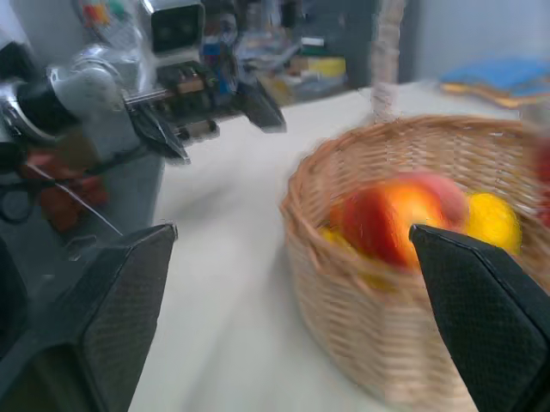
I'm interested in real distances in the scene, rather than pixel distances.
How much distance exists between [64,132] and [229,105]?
193 mm

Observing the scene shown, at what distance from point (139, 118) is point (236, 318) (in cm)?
18.4

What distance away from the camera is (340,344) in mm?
195

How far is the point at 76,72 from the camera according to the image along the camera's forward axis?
1.033 feet

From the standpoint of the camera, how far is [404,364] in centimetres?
17.8

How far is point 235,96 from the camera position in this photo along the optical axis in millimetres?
293

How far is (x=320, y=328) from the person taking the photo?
0.671ft

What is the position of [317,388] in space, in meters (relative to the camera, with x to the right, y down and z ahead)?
(0.029, 0.112, 0.205)

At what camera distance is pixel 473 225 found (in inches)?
9.93

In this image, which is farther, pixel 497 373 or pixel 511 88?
pixel 511 88

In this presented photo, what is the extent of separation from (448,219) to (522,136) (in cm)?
9.4

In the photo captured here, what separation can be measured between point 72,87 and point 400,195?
1.016 ft

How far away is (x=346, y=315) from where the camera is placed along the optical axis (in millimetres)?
177

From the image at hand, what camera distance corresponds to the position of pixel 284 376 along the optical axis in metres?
0.217

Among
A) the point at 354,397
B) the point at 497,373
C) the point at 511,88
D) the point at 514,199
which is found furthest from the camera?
the point at 511,88

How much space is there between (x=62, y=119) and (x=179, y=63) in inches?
6.07

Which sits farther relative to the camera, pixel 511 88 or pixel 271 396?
pixel 511 88

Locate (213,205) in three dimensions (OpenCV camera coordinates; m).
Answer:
(-0.068, 0.001, 0.404)

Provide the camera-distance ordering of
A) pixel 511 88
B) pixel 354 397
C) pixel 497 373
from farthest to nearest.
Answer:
pixel 511 88, pixel 354 397, pixel 497 373

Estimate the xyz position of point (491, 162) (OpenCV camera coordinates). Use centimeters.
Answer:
(18.3, -3.5, 27.8)

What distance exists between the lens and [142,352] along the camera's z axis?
0.245 feet

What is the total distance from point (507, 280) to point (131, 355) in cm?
7.7
